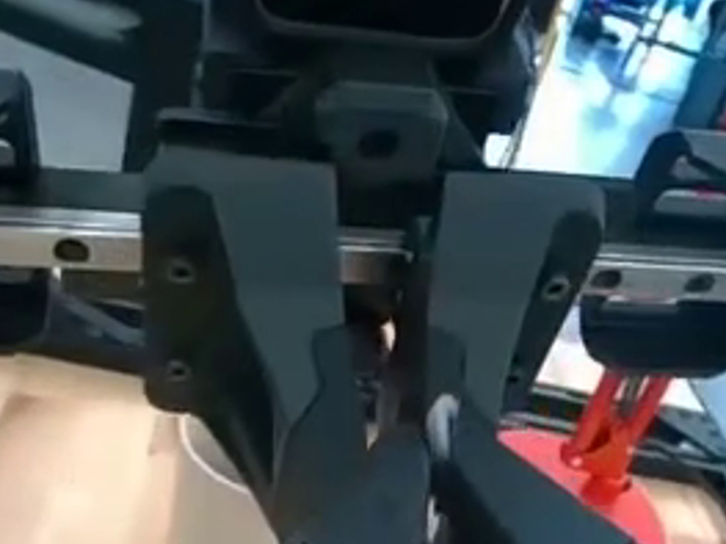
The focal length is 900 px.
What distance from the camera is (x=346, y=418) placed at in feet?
0.432

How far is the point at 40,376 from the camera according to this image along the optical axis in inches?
22.92

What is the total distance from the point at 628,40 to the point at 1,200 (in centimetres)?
548.4

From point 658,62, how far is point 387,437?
5.504 meters

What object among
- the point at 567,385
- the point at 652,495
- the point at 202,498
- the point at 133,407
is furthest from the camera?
the point at 567,385

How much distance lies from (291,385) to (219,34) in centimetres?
7.3

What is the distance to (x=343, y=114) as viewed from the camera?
16.2 cm

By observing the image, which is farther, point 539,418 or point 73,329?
point 539,418

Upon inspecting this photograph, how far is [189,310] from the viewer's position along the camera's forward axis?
153mm

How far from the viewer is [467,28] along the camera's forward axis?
6.59 inches

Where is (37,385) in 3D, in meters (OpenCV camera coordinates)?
(-0.212, 0.074, 0.576)

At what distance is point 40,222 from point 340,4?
65 mm

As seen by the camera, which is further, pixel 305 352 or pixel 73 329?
pixel 73 329

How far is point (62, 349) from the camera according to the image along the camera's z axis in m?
0.604

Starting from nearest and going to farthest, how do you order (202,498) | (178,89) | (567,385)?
1. (202,498)
2. (567,385)
3. (178,89)

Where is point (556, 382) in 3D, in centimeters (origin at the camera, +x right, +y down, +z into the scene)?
(16.4, 9.5, 75.6)

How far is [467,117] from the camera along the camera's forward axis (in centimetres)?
17.6

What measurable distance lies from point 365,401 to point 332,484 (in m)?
0.024

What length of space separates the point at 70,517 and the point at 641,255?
15.83 inches

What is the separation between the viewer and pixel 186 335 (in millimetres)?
156

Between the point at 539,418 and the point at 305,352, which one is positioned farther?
the point at 539,418

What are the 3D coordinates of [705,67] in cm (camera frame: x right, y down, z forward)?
(184.2, -108.7, 495.7)

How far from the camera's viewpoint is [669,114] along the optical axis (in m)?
5.102
